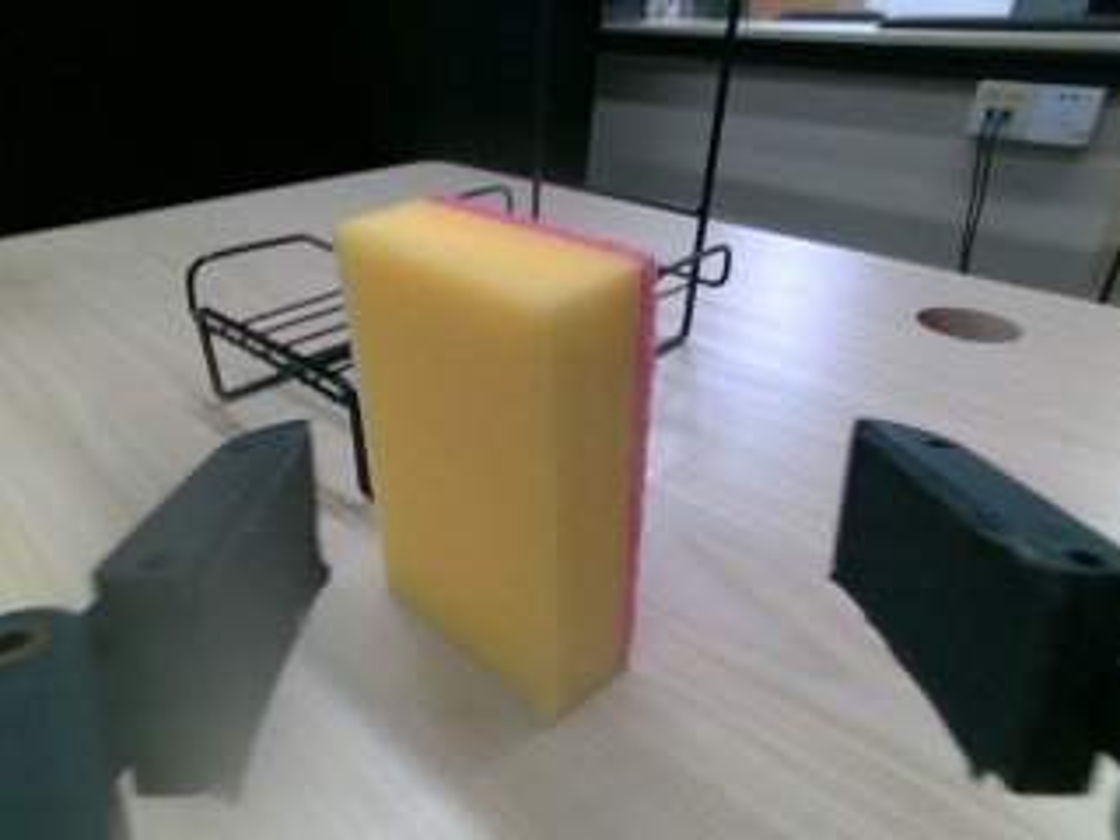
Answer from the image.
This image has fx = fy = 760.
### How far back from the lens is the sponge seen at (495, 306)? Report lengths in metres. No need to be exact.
Around 0.14 m.

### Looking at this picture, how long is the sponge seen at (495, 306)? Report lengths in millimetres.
Around 113 mm.

